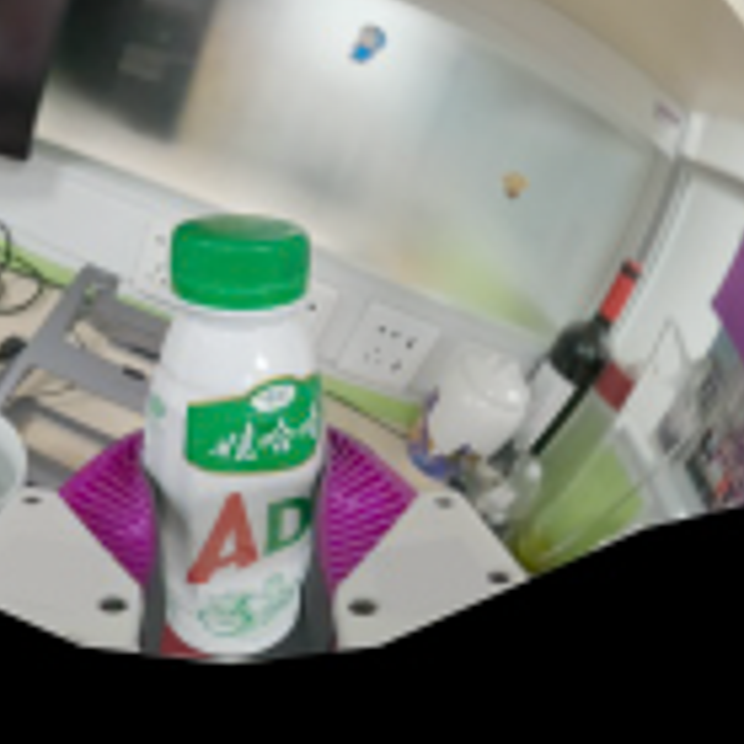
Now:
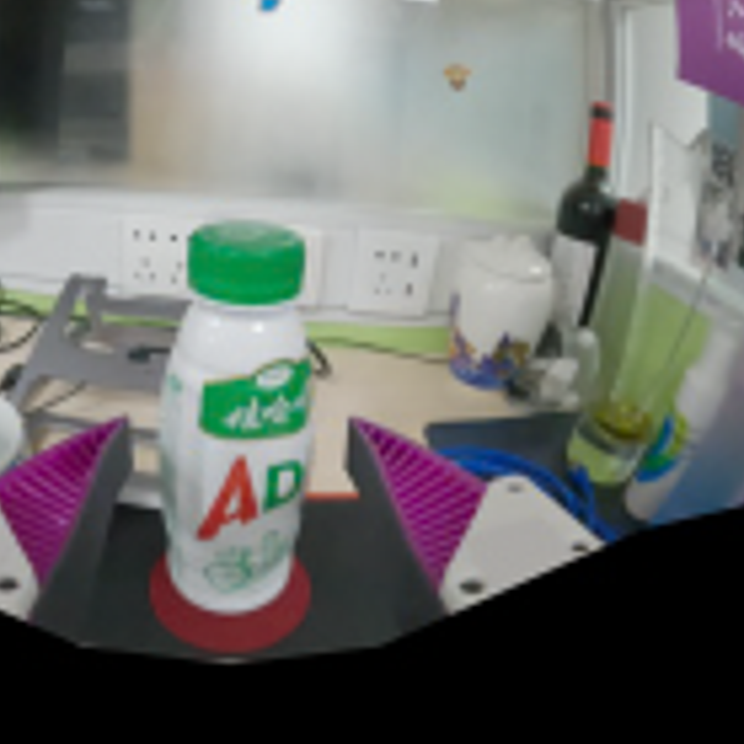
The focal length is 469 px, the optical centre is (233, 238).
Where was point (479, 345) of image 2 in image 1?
[440, 444]
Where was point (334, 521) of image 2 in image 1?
hidden
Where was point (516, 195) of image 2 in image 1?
[524, 307]
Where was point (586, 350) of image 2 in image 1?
[528, 483]
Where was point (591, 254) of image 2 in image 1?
[568, 392]
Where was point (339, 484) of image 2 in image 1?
hidden
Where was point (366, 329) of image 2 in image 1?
[346, 385]
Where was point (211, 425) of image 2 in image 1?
moved
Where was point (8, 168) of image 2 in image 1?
[47, 126]
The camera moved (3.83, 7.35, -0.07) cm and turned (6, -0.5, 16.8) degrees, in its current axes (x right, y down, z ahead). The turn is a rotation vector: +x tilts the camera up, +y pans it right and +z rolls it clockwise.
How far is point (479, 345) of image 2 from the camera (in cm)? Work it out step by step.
In image 1: (440, 444)
Lens distortion: too large to triangulate
Depth: about 36.8 cm
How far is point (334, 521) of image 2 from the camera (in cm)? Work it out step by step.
In image 1: hidden, so can't triangulate
Depth: about 25.8 cm
